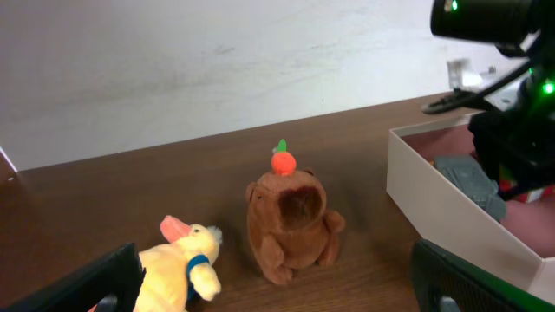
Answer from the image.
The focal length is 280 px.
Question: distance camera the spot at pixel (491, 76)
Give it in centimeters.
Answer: Looking through the camera, the spot at pixel (491, 76) is about 26.4 centimeters away.

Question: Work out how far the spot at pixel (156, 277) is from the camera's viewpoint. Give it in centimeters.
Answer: From the viewpoint of this photo, the spot at pixel (156, 277) is 23.4 centimeters away.

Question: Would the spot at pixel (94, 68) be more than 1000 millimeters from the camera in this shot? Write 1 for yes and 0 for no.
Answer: 0

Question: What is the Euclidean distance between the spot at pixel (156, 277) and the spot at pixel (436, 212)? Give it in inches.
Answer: The actual distance between the spot at pixel (156, 277) and the spot at pixel (436, 212) is close to 10.3 inches.

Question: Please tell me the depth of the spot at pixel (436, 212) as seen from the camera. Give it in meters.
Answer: Along the camera's viewing axis, the spot at pixel (436, 212) is 0.271 meters out.

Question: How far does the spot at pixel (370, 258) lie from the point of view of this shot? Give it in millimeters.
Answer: The estimated depth of the spot at pixel (370, 258) from the camera is 290 millimeters.

